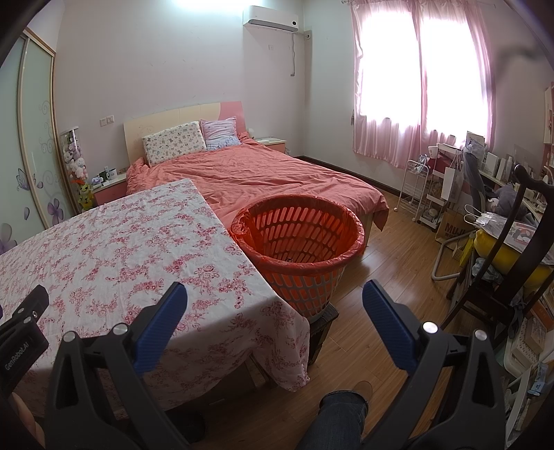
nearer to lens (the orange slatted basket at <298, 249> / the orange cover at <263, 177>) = The orange slatted basket.
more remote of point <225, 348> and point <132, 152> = Point <132, 152>.
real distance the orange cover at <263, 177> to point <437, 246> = 1.59 m.
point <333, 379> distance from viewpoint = 0.74 m.
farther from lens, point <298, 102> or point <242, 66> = Point <298, 102>.
